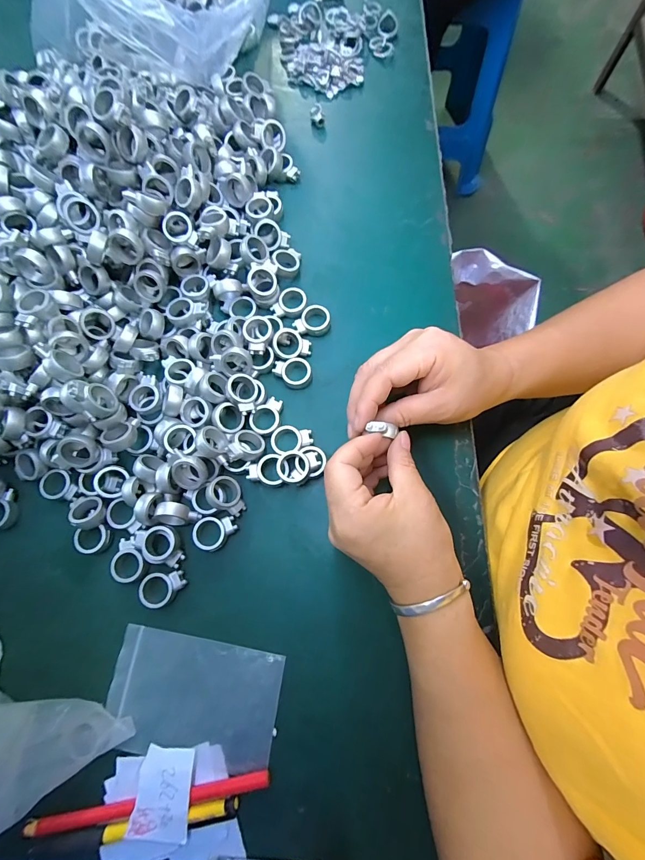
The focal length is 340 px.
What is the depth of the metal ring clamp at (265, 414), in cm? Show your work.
Opposite edges: (268, 399), (268, 435)
Real span ≈ 3.1 cm
Span in pixels = 435 - 399 = 36 px
Depth = focal length · real span / span in pixels = 340 · 3.1 / 36 = 29.3 cm
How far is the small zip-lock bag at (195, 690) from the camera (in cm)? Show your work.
Opposite edges: (109, 685), (275, 718)
Real span ≈ 12.3 cm
Span in pixels = √((275 - 109)² + (718 - 685)²) = 169 px
Depth = focal length · real span / span in pixels = 340 · 12.3 / 169 = 24.7 cm
